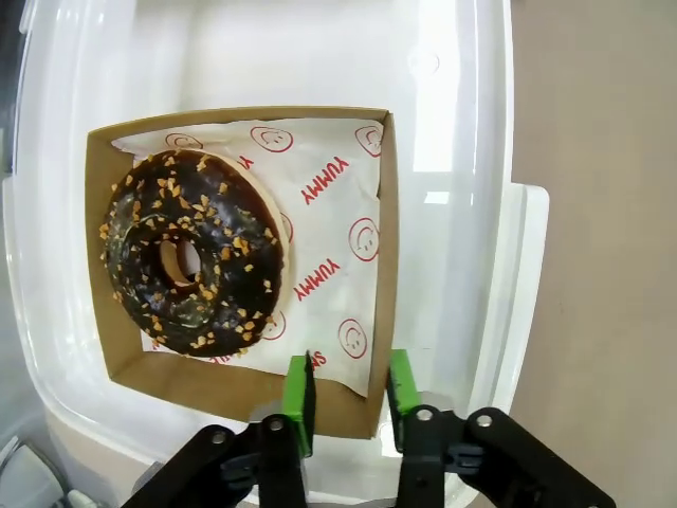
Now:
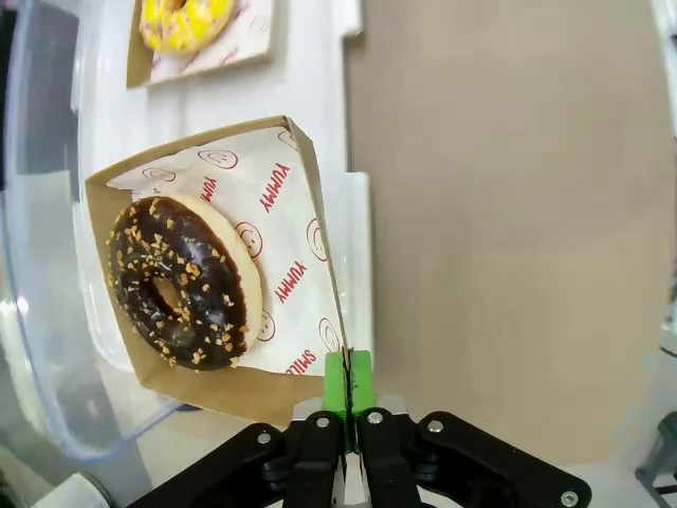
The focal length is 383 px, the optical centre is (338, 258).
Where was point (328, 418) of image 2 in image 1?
on the gripper
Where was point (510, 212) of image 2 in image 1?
out of view
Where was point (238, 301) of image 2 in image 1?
moved
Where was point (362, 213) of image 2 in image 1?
[532, 259]
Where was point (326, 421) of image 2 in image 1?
on the gripper
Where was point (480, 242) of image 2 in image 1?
[646, 309]
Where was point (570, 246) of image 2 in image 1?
out of view
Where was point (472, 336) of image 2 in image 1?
[602, 426]
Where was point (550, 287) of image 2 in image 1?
out of view
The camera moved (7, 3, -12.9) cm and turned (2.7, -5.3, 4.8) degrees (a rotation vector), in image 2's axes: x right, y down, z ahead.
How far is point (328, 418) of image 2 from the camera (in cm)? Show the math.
Match in image 1: it moves with the camera, so can't triangulate
Depth ≈ 10.3 cm
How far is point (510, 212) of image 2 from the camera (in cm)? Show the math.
Match in image 1: out of view, so can't triangulate
Depth ≈ 25.2 cm
